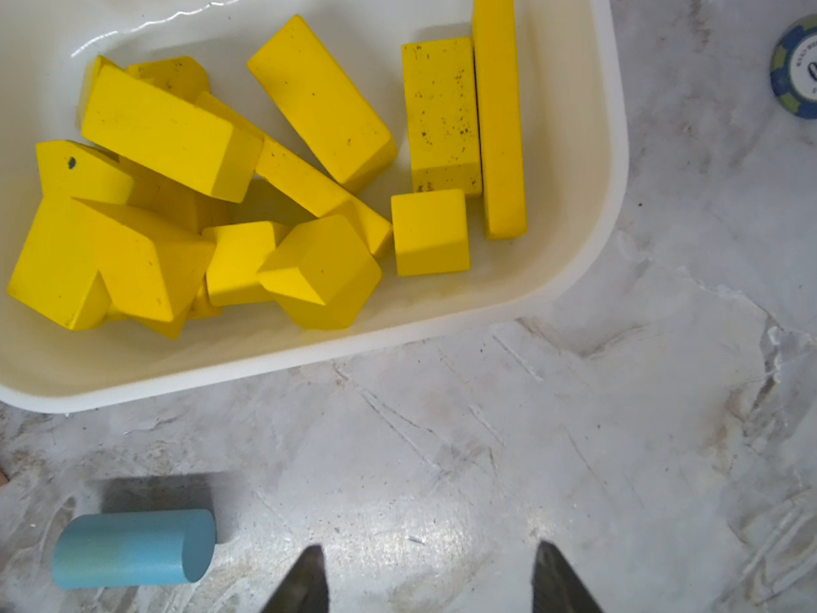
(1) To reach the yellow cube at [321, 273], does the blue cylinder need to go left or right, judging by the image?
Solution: Right
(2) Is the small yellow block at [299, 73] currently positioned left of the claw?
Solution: Yes
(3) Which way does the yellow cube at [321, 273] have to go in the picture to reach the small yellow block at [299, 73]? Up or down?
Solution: Up
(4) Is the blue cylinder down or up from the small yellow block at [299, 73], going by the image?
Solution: Down
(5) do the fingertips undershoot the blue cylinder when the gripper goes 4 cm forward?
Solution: Yes
